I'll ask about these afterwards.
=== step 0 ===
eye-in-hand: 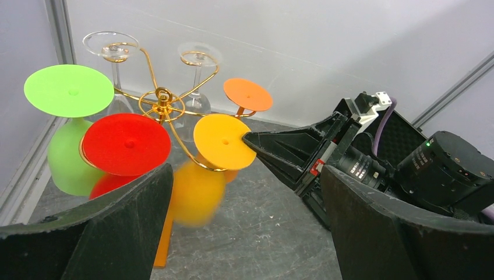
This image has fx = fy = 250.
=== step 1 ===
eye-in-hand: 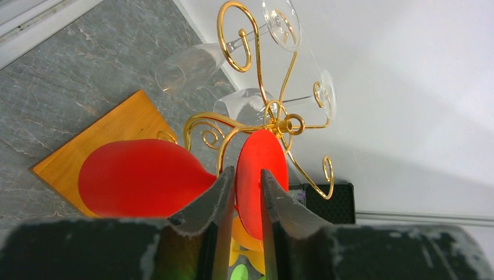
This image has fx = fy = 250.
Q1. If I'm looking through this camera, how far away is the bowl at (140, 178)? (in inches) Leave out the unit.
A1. 7.9

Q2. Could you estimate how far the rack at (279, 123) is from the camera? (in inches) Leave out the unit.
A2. 9.9

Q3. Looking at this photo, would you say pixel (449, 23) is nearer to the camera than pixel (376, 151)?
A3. yes

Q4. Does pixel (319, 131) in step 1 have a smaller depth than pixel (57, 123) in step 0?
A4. no

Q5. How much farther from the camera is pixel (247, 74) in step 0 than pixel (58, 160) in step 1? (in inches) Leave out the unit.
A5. 16.5

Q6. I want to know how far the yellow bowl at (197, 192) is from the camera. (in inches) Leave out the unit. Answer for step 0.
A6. 12.4

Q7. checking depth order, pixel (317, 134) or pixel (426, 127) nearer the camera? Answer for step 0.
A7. pixel (317, 134)

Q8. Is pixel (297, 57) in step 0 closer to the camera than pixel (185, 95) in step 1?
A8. no

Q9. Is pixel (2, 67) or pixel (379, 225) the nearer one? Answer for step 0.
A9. pixel (379, 225)

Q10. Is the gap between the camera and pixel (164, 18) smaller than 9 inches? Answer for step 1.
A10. no

